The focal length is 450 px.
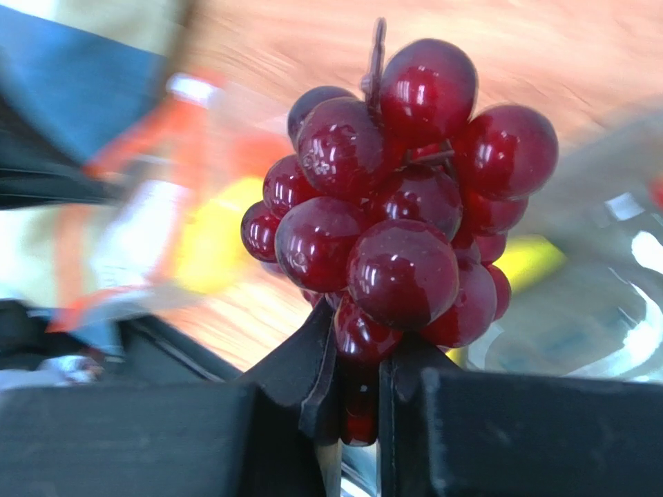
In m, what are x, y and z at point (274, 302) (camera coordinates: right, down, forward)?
(-0.065, 0.062, 0.519)

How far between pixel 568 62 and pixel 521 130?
348 millimetres

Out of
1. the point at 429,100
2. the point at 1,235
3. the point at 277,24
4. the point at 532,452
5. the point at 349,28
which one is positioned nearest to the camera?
the point at 532,452

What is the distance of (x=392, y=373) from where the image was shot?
7.9cm

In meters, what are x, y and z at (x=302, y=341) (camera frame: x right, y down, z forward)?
(-0.006, 0.020, 0.098)

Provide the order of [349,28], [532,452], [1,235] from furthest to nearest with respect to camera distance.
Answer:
[1,235]
[349,28]
[532,452]

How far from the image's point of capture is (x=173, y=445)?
32 mm

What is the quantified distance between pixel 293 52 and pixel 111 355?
1.607ft

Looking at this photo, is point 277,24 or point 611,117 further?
point 277,24

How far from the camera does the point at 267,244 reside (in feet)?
0.39

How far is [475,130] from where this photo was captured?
9.3cm

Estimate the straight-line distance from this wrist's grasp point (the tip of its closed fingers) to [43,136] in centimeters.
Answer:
28.3

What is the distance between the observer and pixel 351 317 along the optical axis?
0.314ft

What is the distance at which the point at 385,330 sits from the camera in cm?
9.7

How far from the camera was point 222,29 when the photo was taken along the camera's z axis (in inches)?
22.56

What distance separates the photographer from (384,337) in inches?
3.74

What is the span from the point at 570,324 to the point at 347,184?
0.34m

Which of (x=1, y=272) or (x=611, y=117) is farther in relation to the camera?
(x=1, y=272)

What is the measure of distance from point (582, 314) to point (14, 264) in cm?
64.7

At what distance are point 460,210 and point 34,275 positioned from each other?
635 millimetres

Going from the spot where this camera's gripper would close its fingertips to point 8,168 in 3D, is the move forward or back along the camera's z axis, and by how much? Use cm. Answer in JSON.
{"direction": "forward", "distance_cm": 16.2}

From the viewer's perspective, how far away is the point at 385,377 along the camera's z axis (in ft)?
0.26

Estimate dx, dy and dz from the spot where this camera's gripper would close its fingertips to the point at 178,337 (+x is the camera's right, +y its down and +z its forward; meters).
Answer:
(-0.211, 0.102, 0.456)

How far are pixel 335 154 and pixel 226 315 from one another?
493mm

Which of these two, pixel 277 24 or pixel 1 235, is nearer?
pixel 277 24

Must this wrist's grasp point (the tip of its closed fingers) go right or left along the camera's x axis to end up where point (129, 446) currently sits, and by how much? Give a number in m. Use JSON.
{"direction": "left", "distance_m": 0.023}

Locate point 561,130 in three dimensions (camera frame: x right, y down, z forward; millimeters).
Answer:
(196, -100, 365)
